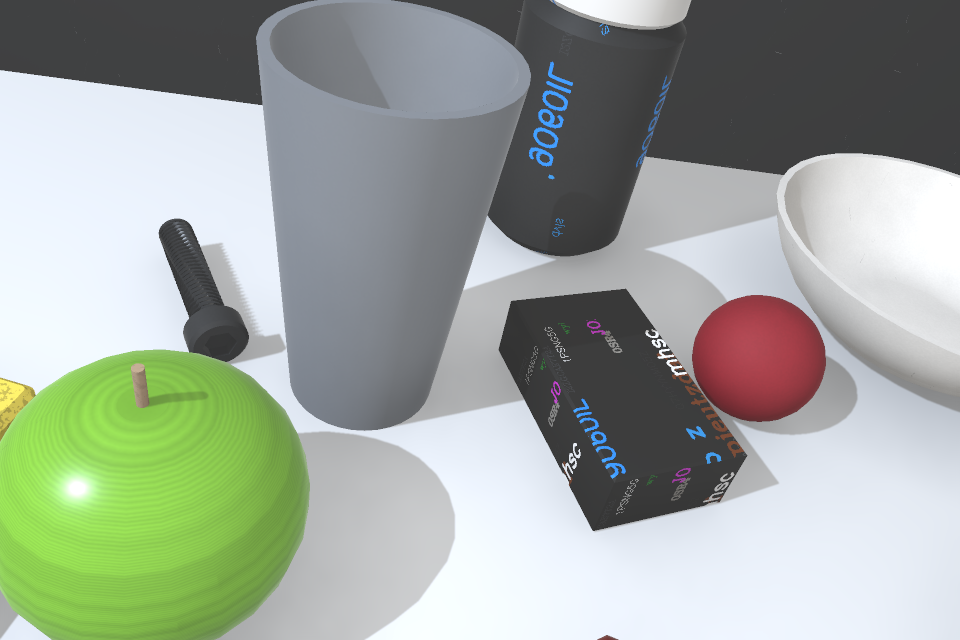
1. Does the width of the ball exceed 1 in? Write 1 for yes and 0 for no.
1
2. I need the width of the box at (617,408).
Around 2.0 in, I'd say.
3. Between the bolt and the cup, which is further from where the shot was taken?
It's the bolt.
